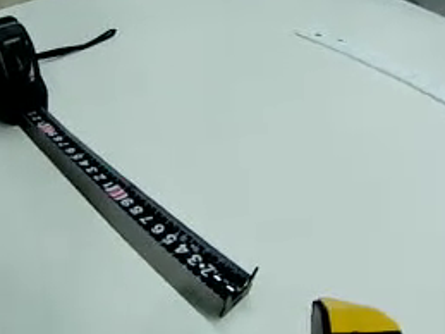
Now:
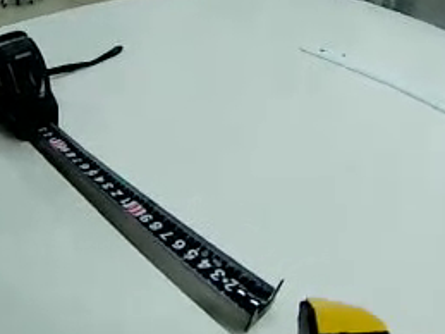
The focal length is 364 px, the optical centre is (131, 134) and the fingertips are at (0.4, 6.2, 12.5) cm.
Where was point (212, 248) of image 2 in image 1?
[190, 233]
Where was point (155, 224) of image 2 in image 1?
[136, 208]
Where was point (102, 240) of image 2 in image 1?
[86, 225]
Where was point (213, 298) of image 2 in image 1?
[190, 284]
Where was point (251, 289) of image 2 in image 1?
[227, 275]
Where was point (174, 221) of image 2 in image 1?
[154, 205]
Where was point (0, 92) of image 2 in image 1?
out of view
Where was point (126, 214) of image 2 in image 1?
[108, 198]
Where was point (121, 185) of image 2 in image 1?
[104, 168]
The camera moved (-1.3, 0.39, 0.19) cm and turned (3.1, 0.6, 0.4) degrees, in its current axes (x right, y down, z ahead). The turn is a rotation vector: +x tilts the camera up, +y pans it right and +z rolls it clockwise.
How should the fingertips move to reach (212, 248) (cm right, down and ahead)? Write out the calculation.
Same point in image 1: (190, 233)
Lens distortion: too large to triangulate
Depth ≈ 19.4 cm
Right of the camera ≈ 4.5 cm
Down from the camera ≈ 6.4 cm
From the fingertips = (right, down, depth) - fingertips = (4.5, 6.4, 19.4) - (0.4, 6.2, 12.5) = (4.1, 0.2, 6.9) cm
Between the fingers? no
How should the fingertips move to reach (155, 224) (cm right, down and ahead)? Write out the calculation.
Same point in image 1: (136, 208)
Lens distortion: small
Without the rotation = (136, 208) rotated by (-3.1, -0.6, -0.4) degrees = (133, 229)
Disparity in x = 133 - 155 = -22 px
Pixels from centre = 133 - 131 = 2 px
Depth = (focal length * move right - pixels from centre * move ahead) / disparity = (364 * (-1.3) - 2 * 0.19) / (-22) = (-473.2 - 0.38) / (-22) = -473.58 / (-22) = 21.5 cm
Right of the camera = (x - centre x) * depth / focal length = (155 - 131) * 21.5 / 364 = 1.4 cm
Down from the camera = (y - centre y) * depth / focal length = (224 - 134) * 21.5 / 364 = 5.3 cm
From the fingertips = (right, down, depth) - fingertips = (1.4, 5.3, 21.5) - (0.4, 6.2, 12.5) = (1.0, -0.9, 9.0) cm
Between the fingers? no
